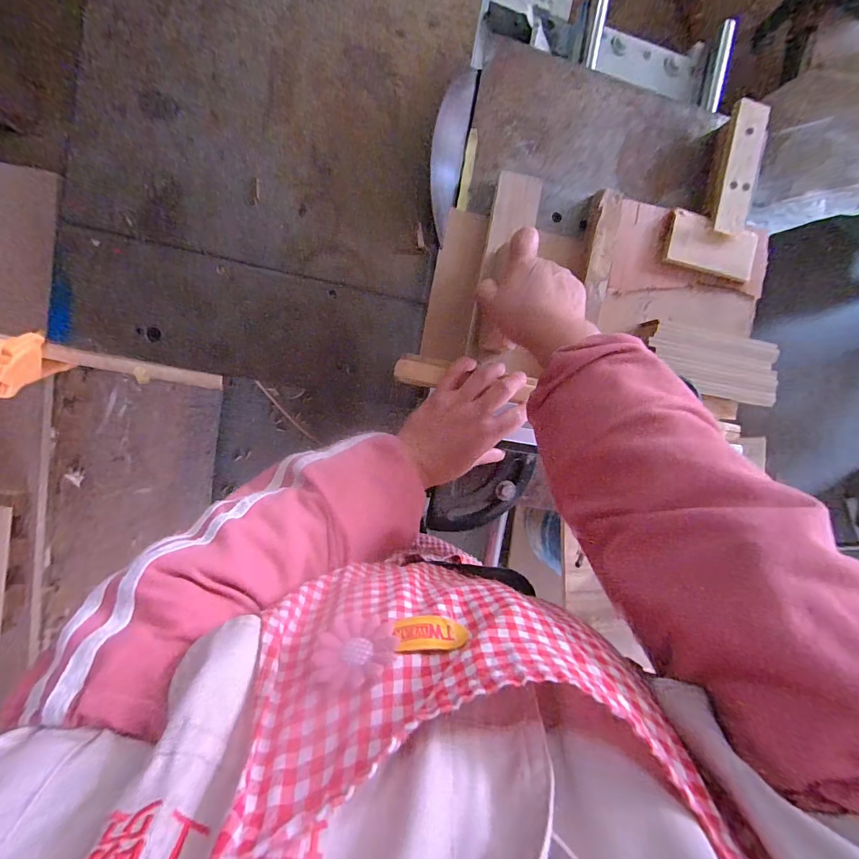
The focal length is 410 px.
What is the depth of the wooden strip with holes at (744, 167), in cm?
45.3
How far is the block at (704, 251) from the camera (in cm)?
46.7
